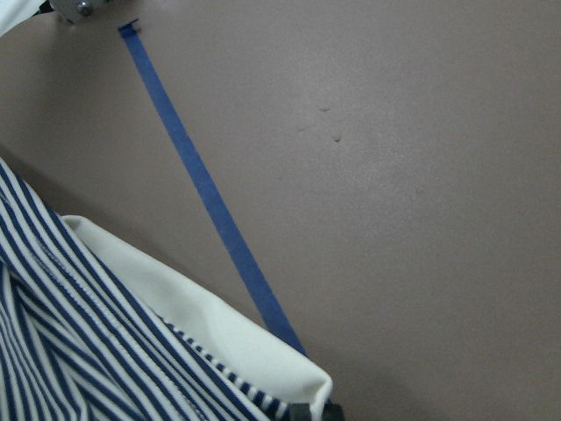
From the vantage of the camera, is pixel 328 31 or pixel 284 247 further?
pixel 328 31

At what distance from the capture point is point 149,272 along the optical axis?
0.20m

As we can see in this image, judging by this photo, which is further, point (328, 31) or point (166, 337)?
point (328, 31)

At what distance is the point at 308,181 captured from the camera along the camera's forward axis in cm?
21.3

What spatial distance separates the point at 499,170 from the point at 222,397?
164mm

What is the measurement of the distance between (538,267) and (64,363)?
21.2 centimetres

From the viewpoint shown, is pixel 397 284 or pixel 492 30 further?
pixel 492 30

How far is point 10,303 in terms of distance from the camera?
7.53 inches

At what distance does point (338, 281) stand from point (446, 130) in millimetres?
97

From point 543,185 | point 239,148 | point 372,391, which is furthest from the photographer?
point 239,148

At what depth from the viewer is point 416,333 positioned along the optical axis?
17.4 centimetres

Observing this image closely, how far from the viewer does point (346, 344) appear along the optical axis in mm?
178

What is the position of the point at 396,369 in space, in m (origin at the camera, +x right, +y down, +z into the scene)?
(0.048, 0.067, 0.170)

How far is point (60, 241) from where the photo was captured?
0.664 feet

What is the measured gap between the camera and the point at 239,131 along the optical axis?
23.4 centimetres

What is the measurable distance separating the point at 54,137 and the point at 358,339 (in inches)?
8.71

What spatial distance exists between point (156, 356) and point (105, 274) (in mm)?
49

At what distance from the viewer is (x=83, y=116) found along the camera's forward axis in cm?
26.1

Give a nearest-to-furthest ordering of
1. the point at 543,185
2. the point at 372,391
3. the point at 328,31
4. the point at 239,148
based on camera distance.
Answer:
the point at 372,391 < the point at 543,185 < the point at 239,148 < the point at 328,31

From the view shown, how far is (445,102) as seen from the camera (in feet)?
0.71

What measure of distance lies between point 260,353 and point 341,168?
100 millimetres

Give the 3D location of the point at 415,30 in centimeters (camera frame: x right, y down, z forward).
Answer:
(7.9, -10.6, 23.9)

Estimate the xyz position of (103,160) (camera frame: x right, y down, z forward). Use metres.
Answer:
(-0.107, -0.029, 0.243)
